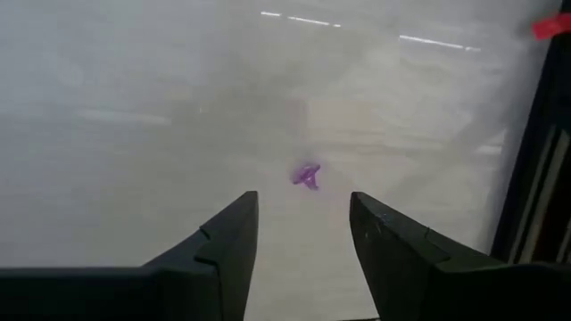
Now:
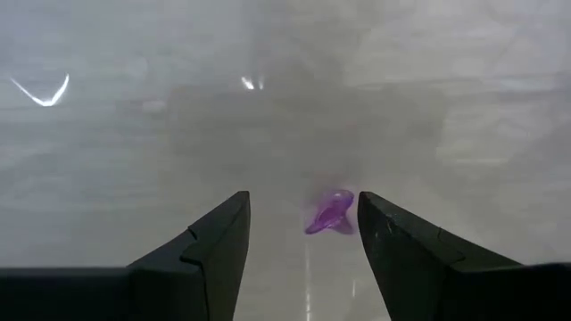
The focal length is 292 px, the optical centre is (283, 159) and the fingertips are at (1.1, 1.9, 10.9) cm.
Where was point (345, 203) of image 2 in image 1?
[314, 169]
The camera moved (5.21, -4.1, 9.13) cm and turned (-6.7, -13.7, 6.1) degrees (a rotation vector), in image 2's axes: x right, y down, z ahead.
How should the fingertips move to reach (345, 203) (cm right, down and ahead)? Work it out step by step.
Same point in image 1: (314, 169)
Lens distortion: small
Without the rotation = (314, 169) rotated by (6.7, 13.7, -6.1) degrees = (387, 127)
Parallax in y = 127 - 203 = -76 px
Pixels from centre = 127 - 159 = -32 px
Depth = (focal length · move down - pixels from centre · move ahead) / parallax = (292 · (-4.1) - (-32) · 9.13) / (-76) = (-1197.2 - (-292.16)) / (-76) = -905.04 / (-76) = 11.9 cm
Right of the camera = (x - centre x) · depth / focal length = (345 - 283) · 11.9 / 292 = 2.5 cm
Down from the camera = (y - centre y) · depth / focal length = (203 - 159) · 11.9 / 292 = 1.8 cm
Offset = (right, down, depth) - fingertips = (2.5, 1.8, 11.9) - (1.1, 1.9, 10.9) = (1.4, -0.1, 1.0) cm
If I closed now, would that point be between the fingertips? maybe
